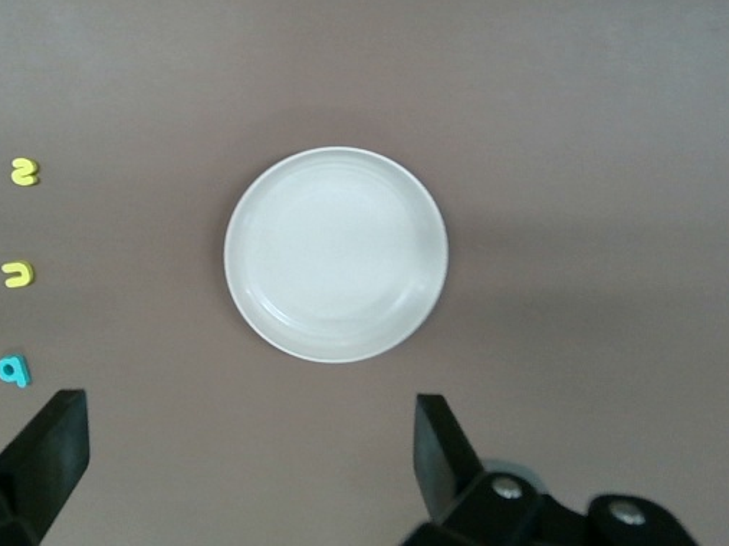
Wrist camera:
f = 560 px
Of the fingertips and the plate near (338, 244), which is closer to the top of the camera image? the plate near (338, 244)
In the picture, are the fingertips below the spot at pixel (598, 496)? no
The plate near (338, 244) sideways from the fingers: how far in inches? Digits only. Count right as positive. 2.2
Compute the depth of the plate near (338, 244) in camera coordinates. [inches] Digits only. 20.2
